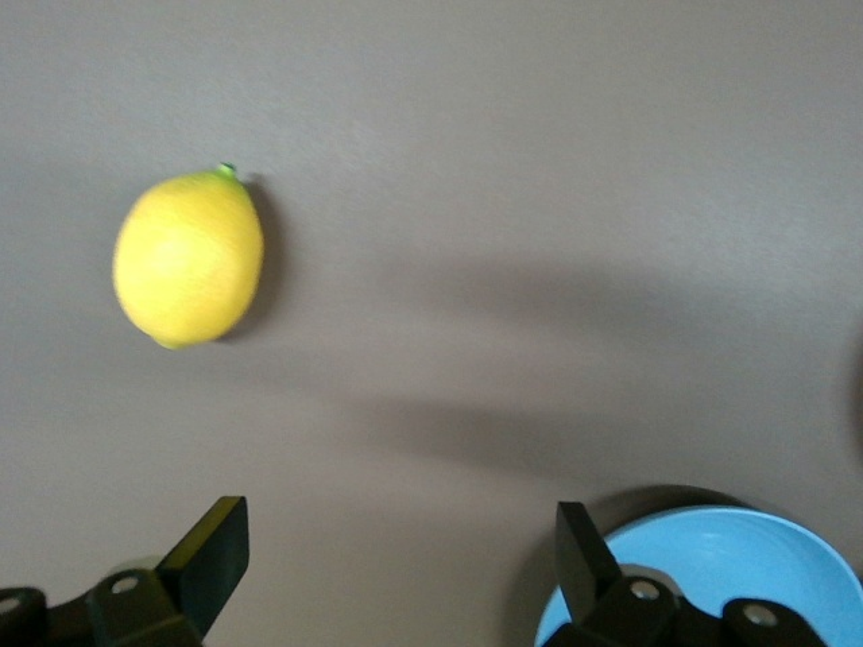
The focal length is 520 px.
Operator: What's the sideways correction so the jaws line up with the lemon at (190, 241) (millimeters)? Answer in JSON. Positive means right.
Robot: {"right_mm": -95}
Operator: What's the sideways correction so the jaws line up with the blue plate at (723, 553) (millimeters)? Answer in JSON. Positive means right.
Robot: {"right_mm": 184}
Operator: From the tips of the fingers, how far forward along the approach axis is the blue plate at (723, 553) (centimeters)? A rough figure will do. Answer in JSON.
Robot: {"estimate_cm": 14}
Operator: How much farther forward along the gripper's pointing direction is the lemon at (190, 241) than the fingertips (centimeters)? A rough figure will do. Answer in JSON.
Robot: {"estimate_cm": 7}
